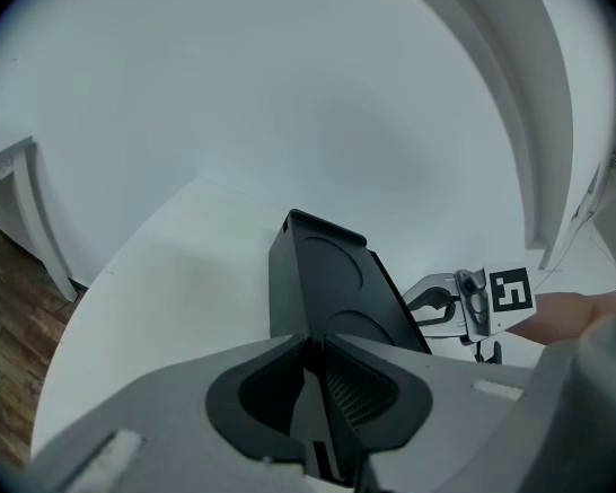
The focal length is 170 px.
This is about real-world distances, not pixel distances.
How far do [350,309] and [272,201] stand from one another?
279 mm

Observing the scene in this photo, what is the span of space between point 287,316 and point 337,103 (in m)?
0.333

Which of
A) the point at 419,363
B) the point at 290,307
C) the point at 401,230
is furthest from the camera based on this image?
the point at 401,230

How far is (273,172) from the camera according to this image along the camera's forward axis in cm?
31.1

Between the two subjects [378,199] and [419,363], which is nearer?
[419,363]

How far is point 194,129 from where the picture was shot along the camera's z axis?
0.238 m

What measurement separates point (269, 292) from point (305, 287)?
7.4 centimetres

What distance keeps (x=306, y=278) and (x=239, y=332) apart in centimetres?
8.4

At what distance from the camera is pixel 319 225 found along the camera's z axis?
0.710 ft

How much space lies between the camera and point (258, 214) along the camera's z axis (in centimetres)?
30.7

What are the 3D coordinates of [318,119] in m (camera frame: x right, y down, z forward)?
(0.018, -0.223, 0.260)

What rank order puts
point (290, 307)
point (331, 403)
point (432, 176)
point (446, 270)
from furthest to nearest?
point (446, 270) → point (432, 176) → point (290, 307) → point (331, 403)

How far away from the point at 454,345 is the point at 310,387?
0.504 m

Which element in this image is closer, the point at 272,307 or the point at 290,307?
the point at 290,307

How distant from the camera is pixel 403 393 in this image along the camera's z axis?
44 millimetres

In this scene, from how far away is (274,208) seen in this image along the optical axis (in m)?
0.354

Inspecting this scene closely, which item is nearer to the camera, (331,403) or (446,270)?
(331,403)

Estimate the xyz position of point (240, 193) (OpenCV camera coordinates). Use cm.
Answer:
(-13.7, -10.9, 32.9)

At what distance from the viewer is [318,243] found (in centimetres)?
19.0

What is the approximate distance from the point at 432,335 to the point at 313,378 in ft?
0.622

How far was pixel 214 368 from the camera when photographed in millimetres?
59

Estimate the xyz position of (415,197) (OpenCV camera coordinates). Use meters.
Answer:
(0.266, -0.123, 0.375)

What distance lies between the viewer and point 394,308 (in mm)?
169
